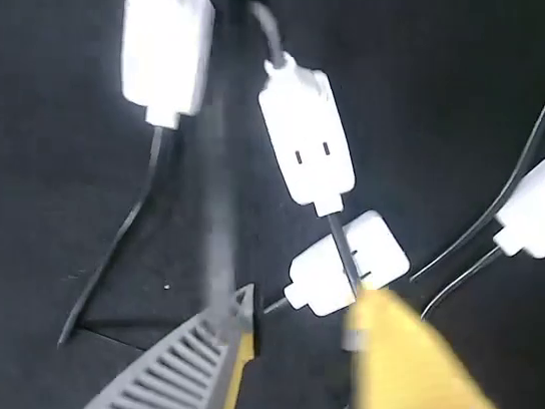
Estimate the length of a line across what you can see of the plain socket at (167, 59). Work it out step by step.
Real size: about 3.7 cm
Edges: (122, 56), (208, 62)
Apparent size = sqrt((208 - 122)^2 + (62 - 56)^2) = 86 px
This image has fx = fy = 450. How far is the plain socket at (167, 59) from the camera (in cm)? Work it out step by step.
Depth = focal length * real size / apparent size = 450 * 3.7 / 86 = 19.4 cm
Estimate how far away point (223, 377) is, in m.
0.10
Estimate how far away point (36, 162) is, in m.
0.23
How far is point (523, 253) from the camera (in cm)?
21.8
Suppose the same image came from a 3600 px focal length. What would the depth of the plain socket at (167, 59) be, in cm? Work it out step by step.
Depth = focal length * real size / apparent size = 3600 * 3.7 / 86 = 154.9 cm
